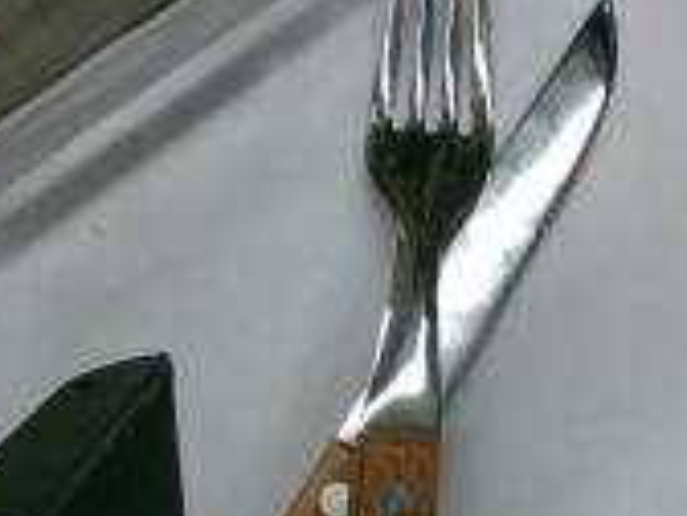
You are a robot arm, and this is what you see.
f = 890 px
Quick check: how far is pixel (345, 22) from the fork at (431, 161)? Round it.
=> about 4 cm
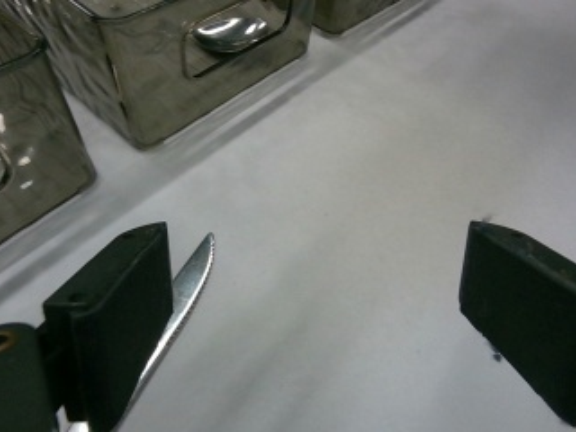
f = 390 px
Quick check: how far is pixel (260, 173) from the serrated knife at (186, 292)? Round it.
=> about 8 cm
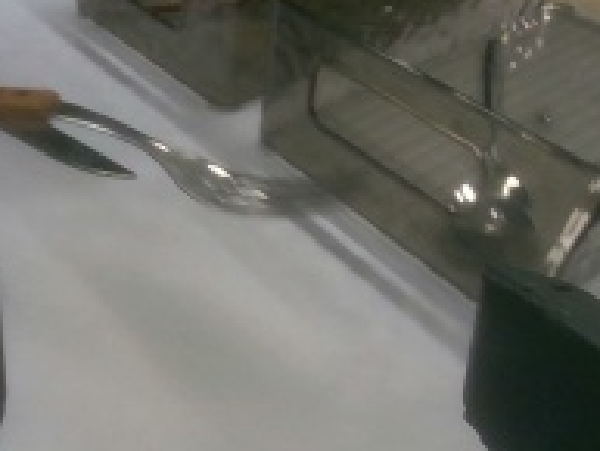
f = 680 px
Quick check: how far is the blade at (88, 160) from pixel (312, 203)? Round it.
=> about 11 cm
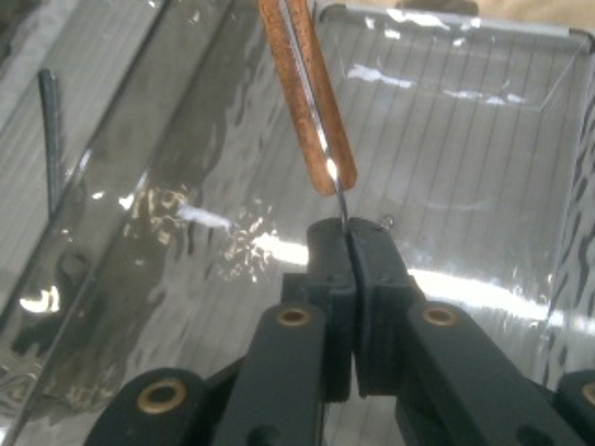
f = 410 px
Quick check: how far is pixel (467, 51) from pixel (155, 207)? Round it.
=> about 18 cm
